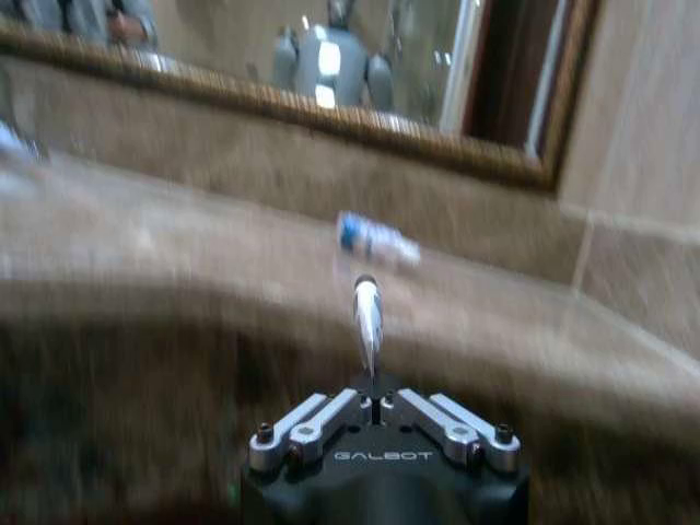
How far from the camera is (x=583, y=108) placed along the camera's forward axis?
0.71 meters

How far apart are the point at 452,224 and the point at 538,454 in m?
0.40

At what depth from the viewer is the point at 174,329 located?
0.34 meters

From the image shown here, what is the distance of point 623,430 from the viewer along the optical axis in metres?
0.36

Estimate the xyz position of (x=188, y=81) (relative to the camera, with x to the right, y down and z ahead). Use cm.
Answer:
(-31.9, -27.2, 68.6)

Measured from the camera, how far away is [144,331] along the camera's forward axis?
0.33m

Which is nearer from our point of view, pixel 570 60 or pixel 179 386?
pixel 179 386

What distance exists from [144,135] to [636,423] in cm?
85.0

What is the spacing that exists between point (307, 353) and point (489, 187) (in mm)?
499

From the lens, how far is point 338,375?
0.36m

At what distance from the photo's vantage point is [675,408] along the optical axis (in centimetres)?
36.1

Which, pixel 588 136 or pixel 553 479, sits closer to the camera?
pixel 553 479

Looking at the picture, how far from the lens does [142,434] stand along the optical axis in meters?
0.36

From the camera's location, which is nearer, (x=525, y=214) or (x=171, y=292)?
(x=171, y=292)

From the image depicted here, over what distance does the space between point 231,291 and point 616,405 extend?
1.316 ft

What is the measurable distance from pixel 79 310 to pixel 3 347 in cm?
5.4

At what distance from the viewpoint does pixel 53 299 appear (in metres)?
0.29

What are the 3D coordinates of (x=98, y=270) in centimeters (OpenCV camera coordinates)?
(-21.9, 0.1, 30.4)

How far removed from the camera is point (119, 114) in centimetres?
70.4

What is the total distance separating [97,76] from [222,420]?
63.5 centimetres

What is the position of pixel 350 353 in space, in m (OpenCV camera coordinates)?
(-0.002, 0.065, 0.359)
